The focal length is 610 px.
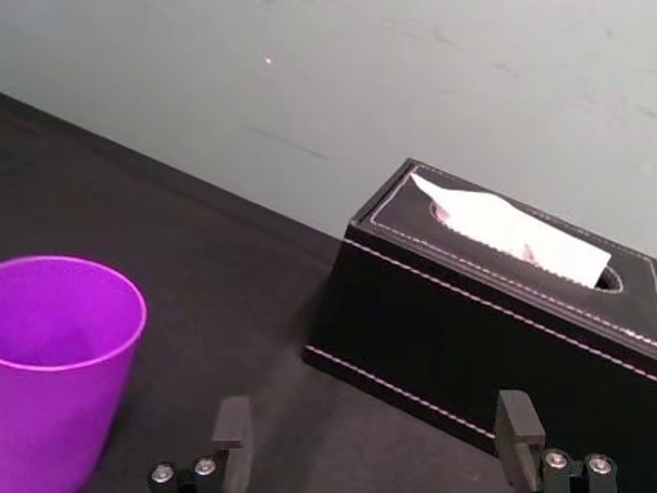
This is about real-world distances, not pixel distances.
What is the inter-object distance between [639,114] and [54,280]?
0.58m

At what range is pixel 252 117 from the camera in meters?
0.76

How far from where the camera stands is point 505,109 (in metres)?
0.65

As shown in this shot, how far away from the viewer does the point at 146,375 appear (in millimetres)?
315

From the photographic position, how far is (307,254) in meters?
0.46

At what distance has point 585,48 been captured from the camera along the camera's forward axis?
23.55 inches

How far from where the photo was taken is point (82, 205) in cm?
42.7

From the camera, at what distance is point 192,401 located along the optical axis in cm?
30.8

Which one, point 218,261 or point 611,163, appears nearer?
point 218,261

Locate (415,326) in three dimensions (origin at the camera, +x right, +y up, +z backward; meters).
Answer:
(0.046, -0.042, -0.319)

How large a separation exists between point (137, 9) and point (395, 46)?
342mm

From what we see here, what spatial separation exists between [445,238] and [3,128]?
1.239ft

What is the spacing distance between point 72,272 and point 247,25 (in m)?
0.55

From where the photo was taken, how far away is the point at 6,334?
0.24 meters

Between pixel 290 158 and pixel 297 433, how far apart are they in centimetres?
50.2

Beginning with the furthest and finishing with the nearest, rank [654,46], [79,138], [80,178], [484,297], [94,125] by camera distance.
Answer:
[94,125] → [654,46] → [79,138] → [80,178] → [484,297]

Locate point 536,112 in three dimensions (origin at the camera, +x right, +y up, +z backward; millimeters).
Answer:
(223, 144, -639)

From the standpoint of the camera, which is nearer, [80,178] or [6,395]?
[6,395]

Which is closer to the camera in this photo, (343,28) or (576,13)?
(576,13)

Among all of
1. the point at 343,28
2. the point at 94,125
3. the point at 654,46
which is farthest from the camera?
the point at 94,125

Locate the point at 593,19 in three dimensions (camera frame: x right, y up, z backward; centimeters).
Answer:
(26.4, 22.6, -58.6)

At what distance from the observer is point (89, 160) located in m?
0.48

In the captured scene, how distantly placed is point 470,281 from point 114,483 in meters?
0.18
